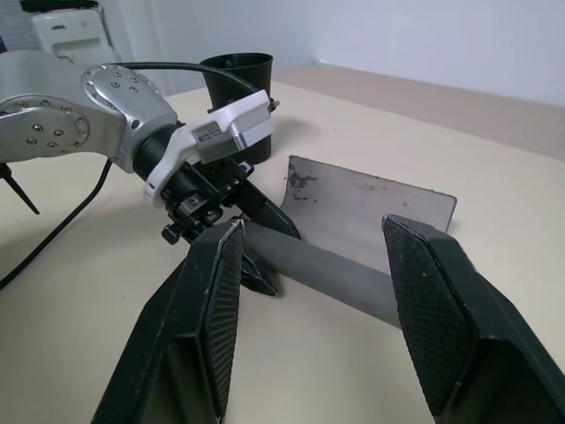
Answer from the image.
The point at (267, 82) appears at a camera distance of 40.5 cm.
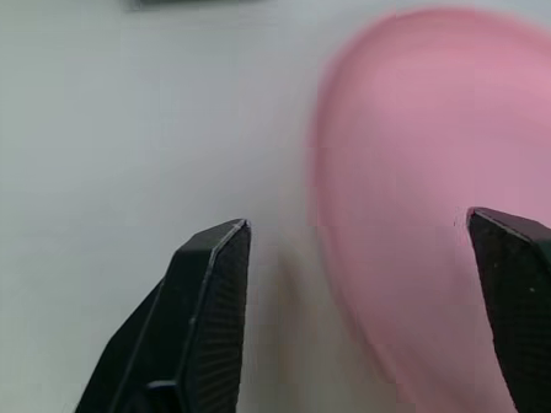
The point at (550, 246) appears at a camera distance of 7.2 cm.
